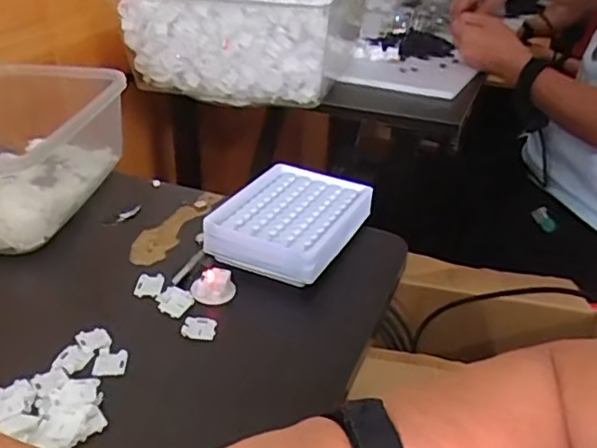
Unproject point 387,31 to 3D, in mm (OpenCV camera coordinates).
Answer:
(161, -348, 1104)

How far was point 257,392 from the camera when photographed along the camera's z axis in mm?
402

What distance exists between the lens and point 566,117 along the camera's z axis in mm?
831

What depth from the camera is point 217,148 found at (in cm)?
139.4

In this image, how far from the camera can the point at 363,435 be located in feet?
0.863

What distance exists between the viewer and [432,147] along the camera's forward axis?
88.7 cm

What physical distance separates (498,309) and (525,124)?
1.072ft

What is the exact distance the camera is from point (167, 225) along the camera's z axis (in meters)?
0.542

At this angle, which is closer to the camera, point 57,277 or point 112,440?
point 112,440

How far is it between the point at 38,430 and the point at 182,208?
0.864 feet

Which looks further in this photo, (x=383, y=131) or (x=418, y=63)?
(x=418, y=63)

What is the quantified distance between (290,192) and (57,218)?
0.661 ft

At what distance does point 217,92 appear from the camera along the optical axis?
31.00 inches

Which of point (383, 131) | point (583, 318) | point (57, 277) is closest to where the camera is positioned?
point (57, 277)

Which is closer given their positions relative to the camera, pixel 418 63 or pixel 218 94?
pixel 218 94

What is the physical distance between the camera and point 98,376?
38.4cm

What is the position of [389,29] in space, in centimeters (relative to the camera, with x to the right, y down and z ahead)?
(16.6, -35.6, 111.6)

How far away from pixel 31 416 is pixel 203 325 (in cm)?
12.3

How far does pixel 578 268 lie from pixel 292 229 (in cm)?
60.9

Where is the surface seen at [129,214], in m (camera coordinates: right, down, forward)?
(-0.155, -0.009, 0.554)

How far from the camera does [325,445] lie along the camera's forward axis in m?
0.254

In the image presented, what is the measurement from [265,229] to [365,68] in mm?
520

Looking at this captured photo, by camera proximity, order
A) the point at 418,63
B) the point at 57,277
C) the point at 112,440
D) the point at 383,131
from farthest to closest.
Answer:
the point at 418,63, the point at 383,131, the point at 57,277, the point at 112,440
